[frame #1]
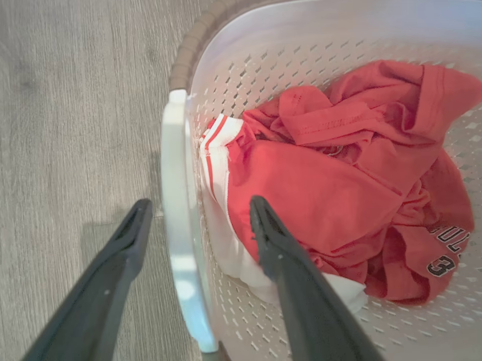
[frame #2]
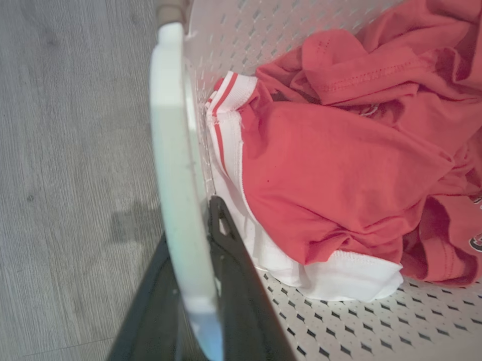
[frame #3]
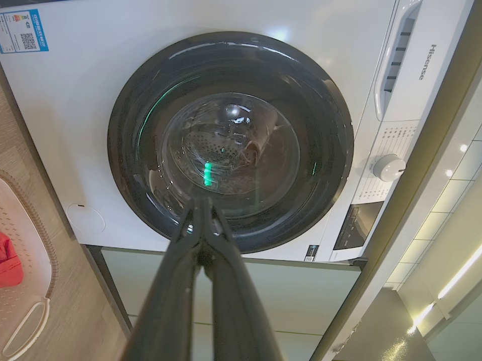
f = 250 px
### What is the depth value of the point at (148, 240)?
around 66.4 cm

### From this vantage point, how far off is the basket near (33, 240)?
around 40.3 cm

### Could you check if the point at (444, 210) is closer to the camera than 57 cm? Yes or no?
no

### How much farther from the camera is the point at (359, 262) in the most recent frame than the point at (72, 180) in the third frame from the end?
47.9 cm

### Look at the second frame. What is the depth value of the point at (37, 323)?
around 33.0 cm

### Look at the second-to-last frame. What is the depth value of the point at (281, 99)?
around 18.4 cm

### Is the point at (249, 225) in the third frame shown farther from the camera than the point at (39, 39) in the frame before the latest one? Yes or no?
yes

